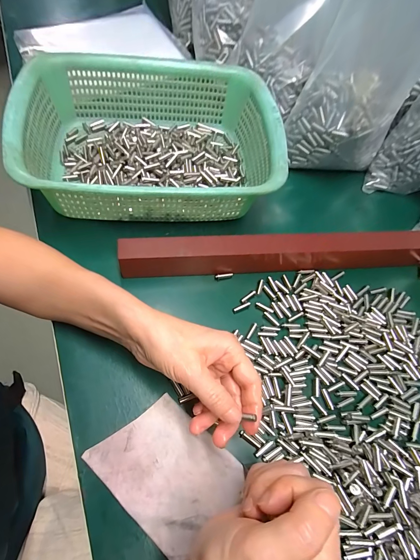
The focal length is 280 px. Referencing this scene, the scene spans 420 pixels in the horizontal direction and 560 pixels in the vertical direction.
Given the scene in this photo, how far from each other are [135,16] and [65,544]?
0.799 m

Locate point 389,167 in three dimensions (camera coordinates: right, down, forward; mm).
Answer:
(244, -145, 439)

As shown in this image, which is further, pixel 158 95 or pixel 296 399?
pixel 158 95

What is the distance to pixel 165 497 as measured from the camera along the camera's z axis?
0.663ft

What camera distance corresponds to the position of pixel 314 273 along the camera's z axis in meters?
0.351

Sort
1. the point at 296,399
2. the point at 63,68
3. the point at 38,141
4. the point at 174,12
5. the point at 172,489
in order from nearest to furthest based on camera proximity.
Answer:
the point at 172,489 → the point at 296,399 → the point at 38,141 → the point at 63,68 → the point at 174,12

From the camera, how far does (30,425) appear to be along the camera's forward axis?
0.333 metres

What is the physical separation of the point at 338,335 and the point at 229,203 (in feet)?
0.625

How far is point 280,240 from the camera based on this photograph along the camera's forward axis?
32.9 centimetres

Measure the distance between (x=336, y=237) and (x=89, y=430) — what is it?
1.069ft

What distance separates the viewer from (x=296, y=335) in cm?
30.3

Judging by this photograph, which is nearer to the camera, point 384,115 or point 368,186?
point 384,115

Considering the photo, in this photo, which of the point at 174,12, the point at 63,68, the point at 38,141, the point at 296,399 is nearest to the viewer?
the point at 296,399

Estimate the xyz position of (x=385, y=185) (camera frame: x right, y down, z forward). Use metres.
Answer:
(0.247, -0.124, 0.448)

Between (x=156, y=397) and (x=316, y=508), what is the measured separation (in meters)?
0.161

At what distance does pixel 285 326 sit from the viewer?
1.012ft

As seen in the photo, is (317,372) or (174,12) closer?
(317,372)

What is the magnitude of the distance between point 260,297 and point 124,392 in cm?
18.1

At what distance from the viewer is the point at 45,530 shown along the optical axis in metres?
0.247

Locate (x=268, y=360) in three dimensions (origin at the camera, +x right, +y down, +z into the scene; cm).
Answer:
(6.0, 8.7, 28.0)

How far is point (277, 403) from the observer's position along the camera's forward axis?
258 millimetres

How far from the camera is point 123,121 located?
1.427 feet

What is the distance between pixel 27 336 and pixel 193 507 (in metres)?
0.400
